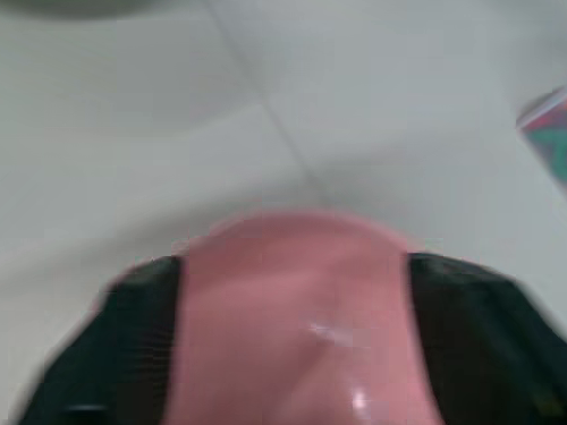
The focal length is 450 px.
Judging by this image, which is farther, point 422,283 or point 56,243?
point 56,243

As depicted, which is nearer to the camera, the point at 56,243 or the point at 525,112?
the point at 56,243

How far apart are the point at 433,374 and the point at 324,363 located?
0.345 feet

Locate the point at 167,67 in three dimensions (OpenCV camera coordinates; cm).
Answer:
(-5.6, -7.0, 21.4)

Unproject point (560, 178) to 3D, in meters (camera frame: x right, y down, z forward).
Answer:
(0.196, -0.024, 0.326)

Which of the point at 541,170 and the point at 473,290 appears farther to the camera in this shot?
the point at 541,170

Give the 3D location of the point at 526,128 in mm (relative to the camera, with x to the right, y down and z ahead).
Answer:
(175, -60, 332)

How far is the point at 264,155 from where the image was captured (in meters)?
0.218

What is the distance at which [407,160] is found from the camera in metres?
0.263

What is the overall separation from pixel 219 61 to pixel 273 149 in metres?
0.055

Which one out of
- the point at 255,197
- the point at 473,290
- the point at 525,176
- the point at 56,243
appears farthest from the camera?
the point at 525,176

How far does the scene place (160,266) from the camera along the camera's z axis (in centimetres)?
9.2

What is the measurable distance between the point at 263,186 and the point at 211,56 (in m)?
0.076

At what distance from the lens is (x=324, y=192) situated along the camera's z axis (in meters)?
0.225

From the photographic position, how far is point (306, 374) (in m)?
0.180

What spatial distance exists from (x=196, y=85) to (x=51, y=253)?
10.7cm

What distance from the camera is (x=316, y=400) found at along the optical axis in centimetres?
17.7

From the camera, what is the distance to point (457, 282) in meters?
0.079

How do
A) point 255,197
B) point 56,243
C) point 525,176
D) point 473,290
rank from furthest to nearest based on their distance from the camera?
point 525,176 > point 255,197 > point 56,243 > point 473,290

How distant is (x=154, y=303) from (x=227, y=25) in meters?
0.205

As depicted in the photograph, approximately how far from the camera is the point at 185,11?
23.4 cm

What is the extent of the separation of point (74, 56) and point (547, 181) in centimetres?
30.9

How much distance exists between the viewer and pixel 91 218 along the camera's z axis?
0.165 meters
